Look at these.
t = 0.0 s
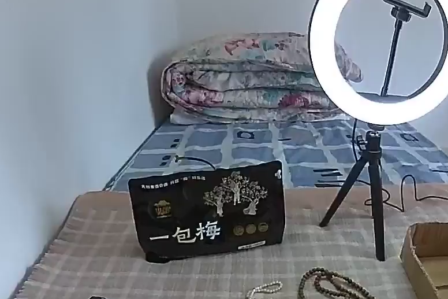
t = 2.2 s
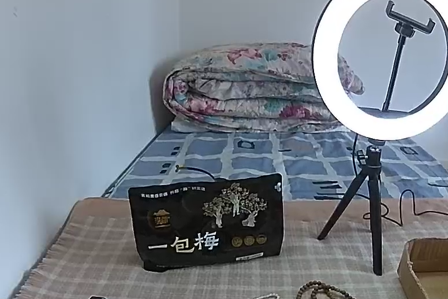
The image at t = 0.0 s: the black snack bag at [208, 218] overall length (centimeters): 23.9
